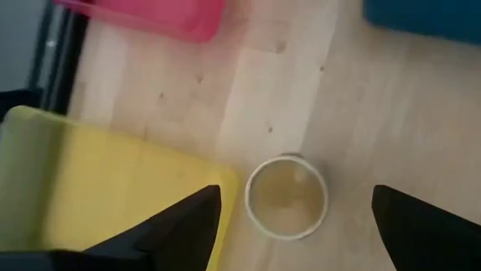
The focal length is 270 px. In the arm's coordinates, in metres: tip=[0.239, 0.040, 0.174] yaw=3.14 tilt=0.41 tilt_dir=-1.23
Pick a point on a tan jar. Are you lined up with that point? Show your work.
Tan jar: at (286, 199)
Where the gripper would land: (302, 186)
Offset right in the picture ~ -0.011 m
Offset up in the picture ~ -0.009 m
Picture right, in the arm's axes = (cos(yaw), sin(yaw)) = (cos(3.14), sin(3.14)) = (-1.000, 0.002)
Picture up, in the arm's axes = (-sin(yaw), cos(yaw)) = (-0.002, -1.000)
Move = offset right * picture right + offset up * picture up = -0.011 * (-1.000, 0.002) + (-0.009) * (-0.002, -1.000) = (0.011, 0.009) m
New position = tip + move = (0.239, 0.040) + (0.011, 0.009) = (0.250, 0.049) m
Distance to move = sqrt(0.011**2 + 0.009**2) = 0.014 m
Lined up (within 0.02 m)? 0.014 < 0.02, so yes
